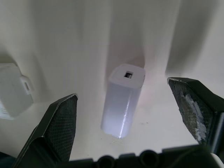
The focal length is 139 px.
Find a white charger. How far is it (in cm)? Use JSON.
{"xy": [123, 101], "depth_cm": 9.0}
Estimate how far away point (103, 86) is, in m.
0.132
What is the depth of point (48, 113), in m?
0.071
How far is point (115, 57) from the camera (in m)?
0.115
